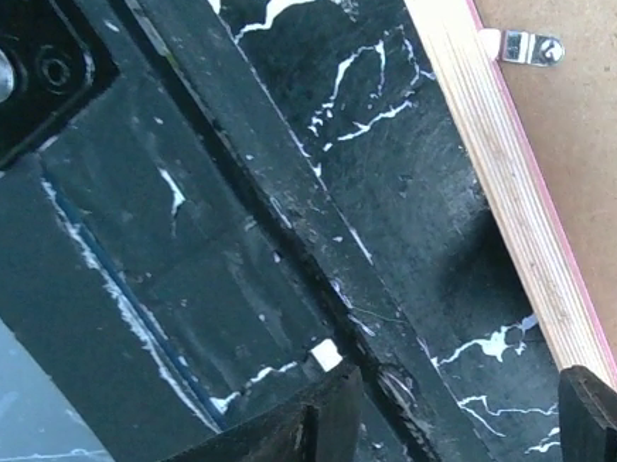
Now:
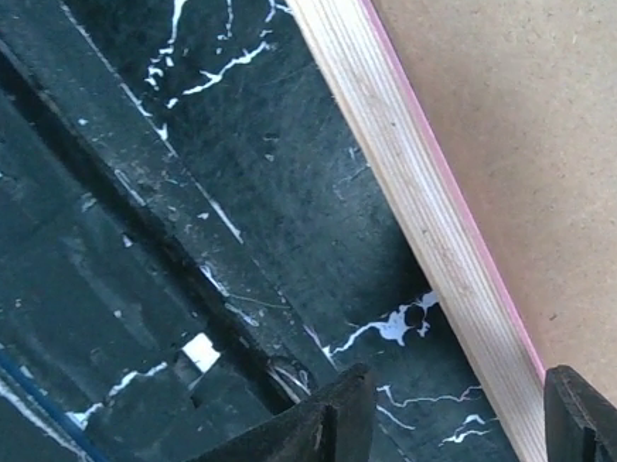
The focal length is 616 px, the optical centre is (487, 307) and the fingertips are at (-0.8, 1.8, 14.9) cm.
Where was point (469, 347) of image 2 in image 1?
[561, 367]
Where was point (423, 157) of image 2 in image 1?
[536, 202]
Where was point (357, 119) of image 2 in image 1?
[483, 169]
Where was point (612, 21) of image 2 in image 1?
out of view
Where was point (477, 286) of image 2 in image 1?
[574, 314]
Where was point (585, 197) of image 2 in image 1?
out of view
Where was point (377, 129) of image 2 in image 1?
[499, 178]
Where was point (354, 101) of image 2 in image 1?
[483, 154]
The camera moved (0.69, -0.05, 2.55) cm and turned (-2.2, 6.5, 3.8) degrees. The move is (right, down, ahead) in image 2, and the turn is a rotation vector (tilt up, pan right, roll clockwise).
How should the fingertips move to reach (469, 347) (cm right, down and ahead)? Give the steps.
In image 1: (561, 367)
Lens distortion: small
With the camera's turn undone = (561, 367) rotated by (2.2, -6.5, -3.8) degrees = (494, 340)
Parallax in x = 494 - 469 = 25 px
Pixels from centre = 494 - 487 = 7 px
Depth = (focal length * move right - pixels from centre * move ahead) / parallax = (616 * 0.69 - 7 * 2.55) / 25 = (425.04 - 17.85) / 25 = 407.19 / 25 = 16.3 cm
Right of the camera = (x - centre x) * depth / focal length = (469 - 487) * 16.3 / 616 = -0.5 cm
Down from the camera = (y - centre y) * depth / focal length = (347 - 307) * 16.3 / 616 = 1.1 cm
From the fingertips = (right, down, depth) - fingertips = (-0.5, 1.1, 16.3) - (-0.8, 1.8, 14.9) = (0.3, -0.7, 1.4) cm
Would the fingertips close on that exact spot? maybe
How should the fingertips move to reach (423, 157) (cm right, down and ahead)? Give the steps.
In image 1: (536, 202)
Lens distortion: small
With the camera's turn undone = (536, 202) rotated by (2.2, -6.5, -3.8) degrees = (458, 177)
Parallax in x = 458 - 423 = 35 px
Pixels from centre = 458 - 487 = -29 px
Depth = (focal length * move right - pixels from centre * move ahead) / parallax = (616 * 0.69 - (-29) * 2.55) / 35 = (425.04 - (-73.95)) / 35 = 498.99 / 35 = 14.3 cm
Right of the camera = (x - centre x) * depth / focal length = (423 - 487) * 14.3 / 616 = -1.5 cm
Down from the camera = (y - centre y) * depth / focal length = (157 - 307) * 14.3 / 616 = -3.5 cm
From the fingertips = (right, down, depth) - fingertips = (-1.5, -3.5, 14.3) - (-0.8, 1.8, 14.9) = (-0.7, -5.3, -0.6) cm
Would the fingertips close on that exact spot? no
